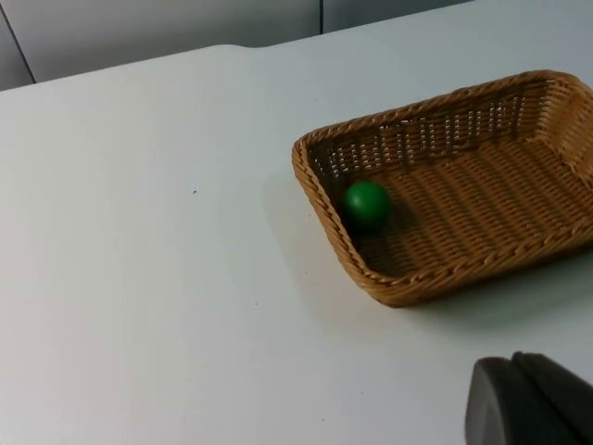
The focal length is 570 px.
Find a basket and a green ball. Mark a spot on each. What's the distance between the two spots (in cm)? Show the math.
Basket: at (483, 166), depth ~ 56.6 cm
Green ball: at (367, 201), depth ~ 49.5 cm
Gap across the image ~ 12.8 cm
Depth gap = 56.6 - 49.5 = 7.1 cm
Straight-line distance = sqrt(gap across the image**2 + depth gap**2) = sqrt(12.8**2 + 7.1**2) = 14.6 cm
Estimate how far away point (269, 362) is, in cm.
44.3
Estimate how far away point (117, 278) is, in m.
0.504
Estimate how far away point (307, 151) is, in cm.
51.1
